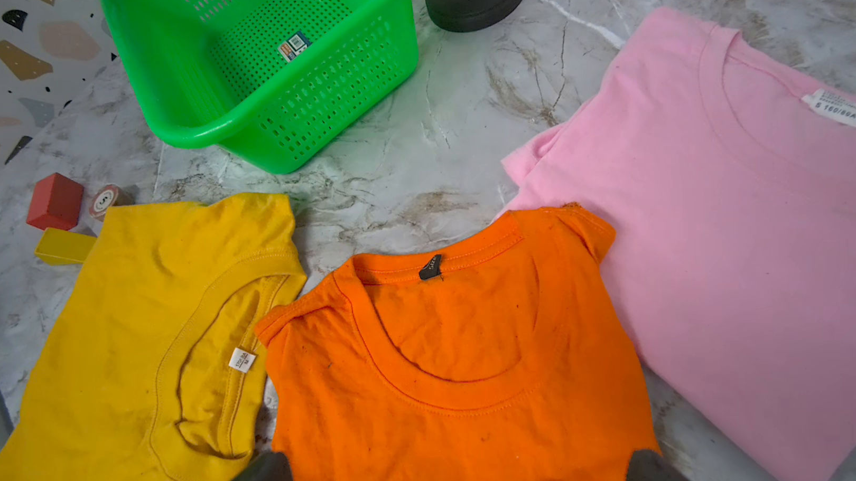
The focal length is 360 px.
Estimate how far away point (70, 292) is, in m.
0.379
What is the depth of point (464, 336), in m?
0.247
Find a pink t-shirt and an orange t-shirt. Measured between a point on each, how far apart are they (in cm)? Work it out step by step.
Pink t-shirt: at (790, 262), depth: about 22.6 cm
Orange t-shirt: at (466, 412), depth: about 22.8 cm
Difference across the image: about 22.6 cm
Depth difference = 22.8 - 22.6 = 0.2 cm
Total distance = sqrt(difference across the image^2 + depth difference^2) = sqrt(22.6^2 + 0.2^2) = 22.6 cm
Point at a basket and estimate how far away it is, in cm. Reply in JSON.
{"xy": [212, 18], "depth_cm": 43.2}
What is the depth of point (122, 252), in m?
0.354
